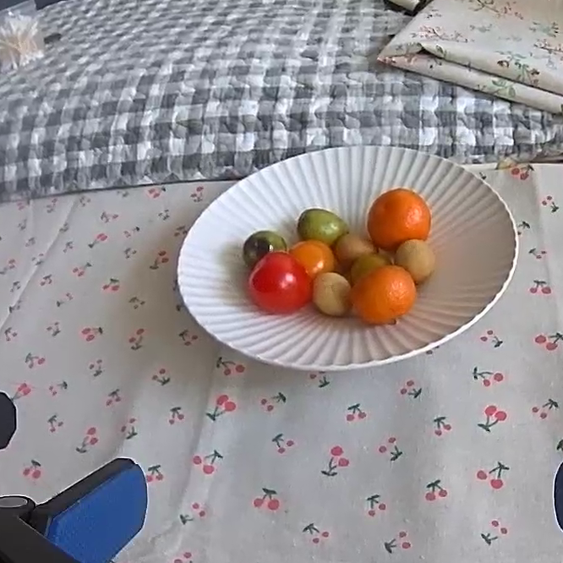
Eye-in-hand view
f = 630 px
the orange located at (400,217) how wide
No need to be exact.
approx. 0.04 metres
What's the red tomato located at (277,281)'s width? No need to be exact.
approx. 0.04 metres
Q: distance between the green fruit located at (319,225) and the white ribbed plate located at (475,243)? No need to be exact.
approx. 0.10 metres
